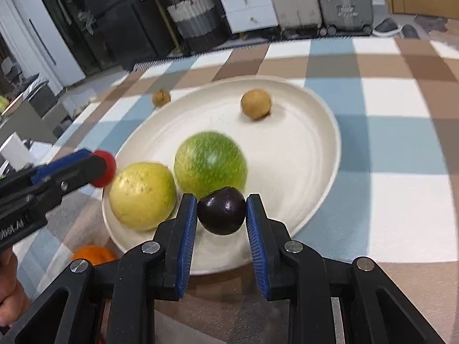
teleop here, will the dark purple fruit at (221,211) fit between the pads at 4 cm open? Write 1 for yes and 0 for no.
1
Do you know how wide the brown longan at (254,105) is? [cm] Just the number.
2.8
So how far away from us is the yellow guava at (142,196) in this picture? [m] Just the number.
0.147
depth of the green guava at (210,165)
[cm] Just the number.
14.1
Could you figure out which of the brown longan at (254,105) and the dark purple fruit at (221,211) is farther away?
brown longan
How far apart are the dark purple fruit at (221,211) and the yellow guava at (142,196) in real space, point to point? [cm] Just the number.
6.1
